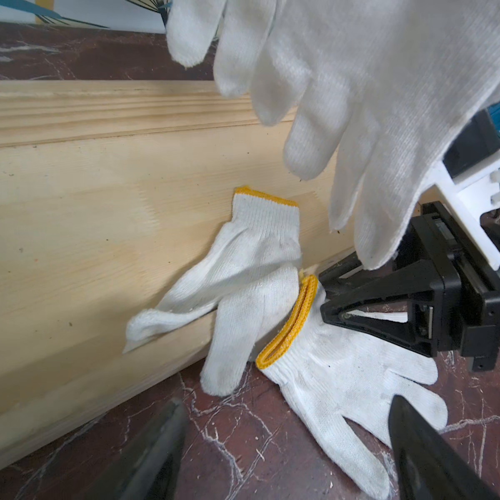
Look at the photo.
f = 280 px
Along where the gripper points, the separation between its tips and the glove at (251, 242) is 0.181 m.
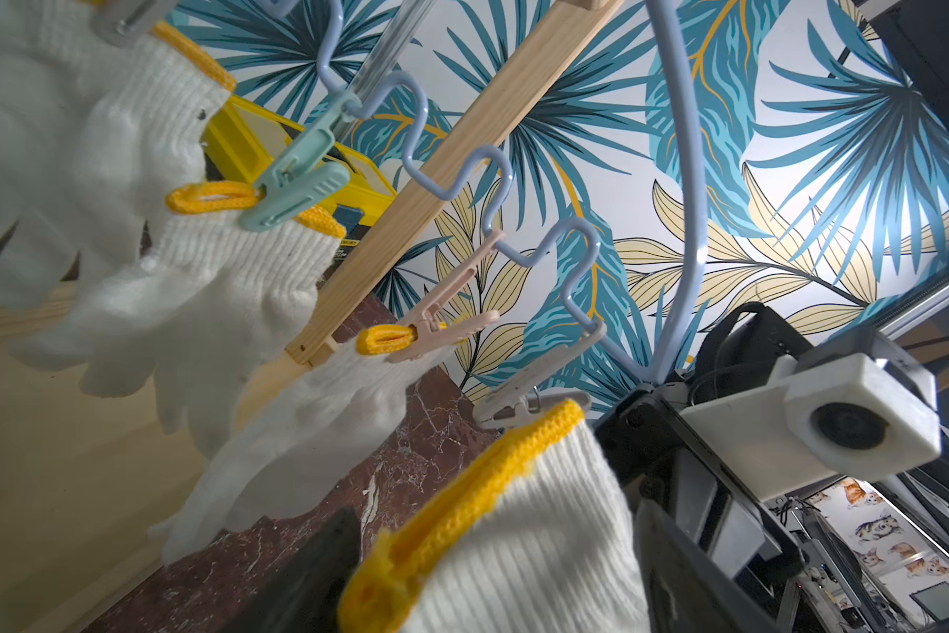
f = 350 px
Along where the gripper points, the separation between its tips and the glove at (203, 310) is 0.120 m.
